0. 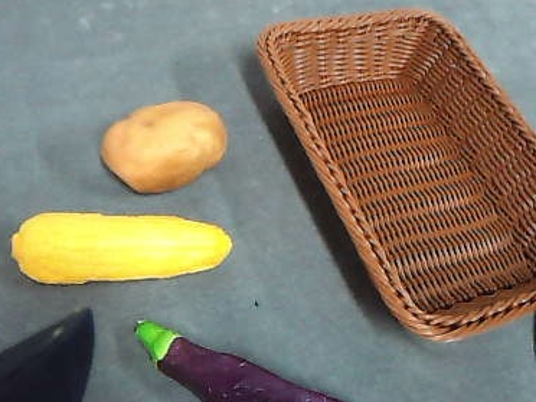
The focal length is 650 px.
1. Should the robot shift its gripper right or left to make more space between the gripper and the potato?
Right
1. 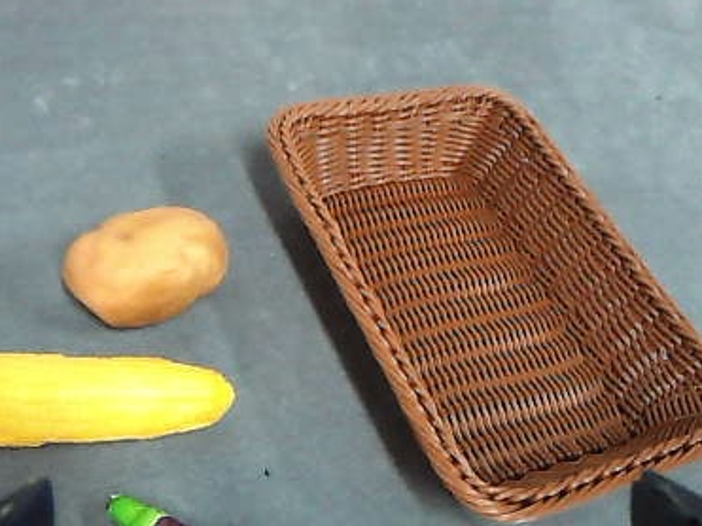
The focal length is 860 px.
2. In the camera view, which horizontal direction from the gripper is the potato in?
Left
